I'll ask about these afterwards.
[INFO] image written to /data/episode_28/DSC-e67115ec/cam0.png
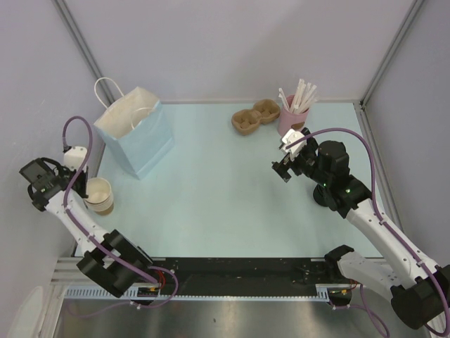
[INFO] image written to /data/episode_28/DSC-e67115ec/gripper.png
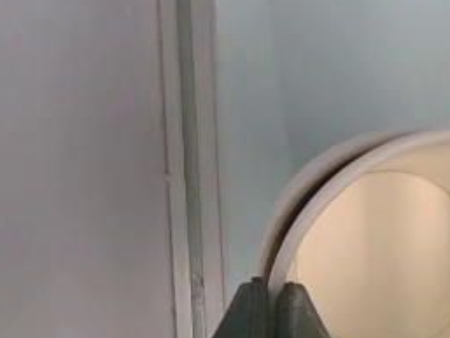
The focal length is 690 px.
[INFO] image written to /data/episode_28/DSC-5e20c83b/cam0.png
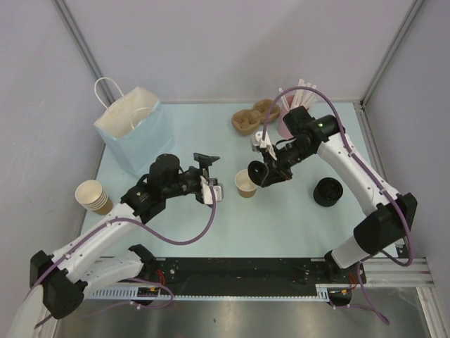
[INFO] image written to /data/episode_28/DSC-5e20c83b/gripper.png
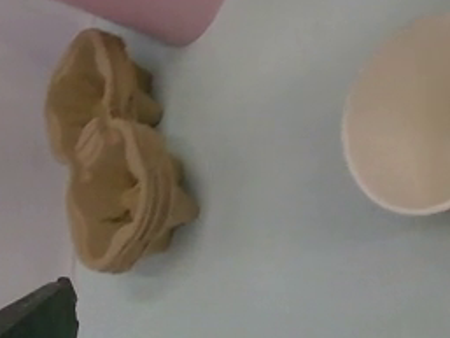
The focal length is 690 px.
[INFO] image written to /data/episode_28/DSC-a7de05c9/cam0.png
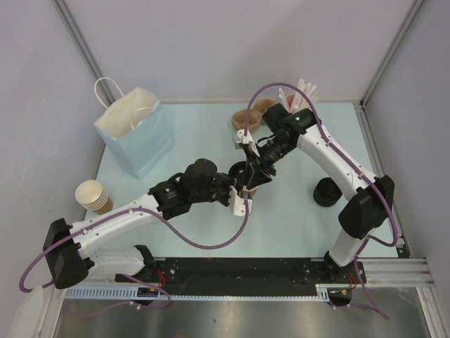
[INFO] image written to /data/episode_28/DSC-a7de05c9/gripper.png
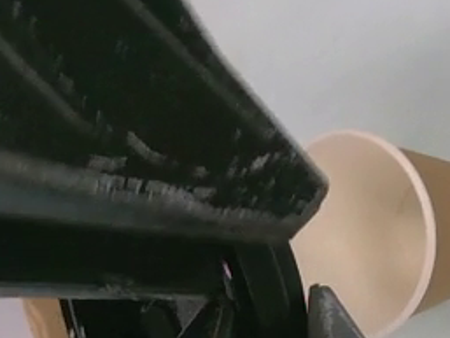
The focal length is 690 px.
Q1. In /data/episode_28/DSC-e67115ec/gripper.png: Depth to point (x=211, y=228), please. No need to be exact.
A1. approximately 349 millimetres

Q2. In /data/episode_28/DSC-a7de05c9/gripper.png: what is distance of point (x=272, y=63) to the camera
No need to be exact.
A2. approximately 440 millimetres

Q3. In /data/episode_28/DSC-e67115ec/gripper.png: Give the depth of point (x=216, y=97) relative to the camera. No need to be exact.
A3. approximately 332 millimetres

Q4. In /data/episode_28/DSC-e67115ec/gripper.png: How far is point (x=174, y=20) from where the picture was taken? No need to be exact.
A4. approximately 380 millimetres

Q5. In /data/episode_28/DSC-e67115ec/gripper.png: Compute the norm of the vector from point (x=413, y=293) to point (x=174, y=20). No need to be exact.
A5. approximately 229 millimetres

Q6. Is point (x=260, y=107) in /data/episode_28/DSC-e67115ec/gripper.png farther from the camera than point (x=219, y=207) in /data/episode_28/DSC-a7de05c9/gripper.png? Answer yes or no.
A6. yes

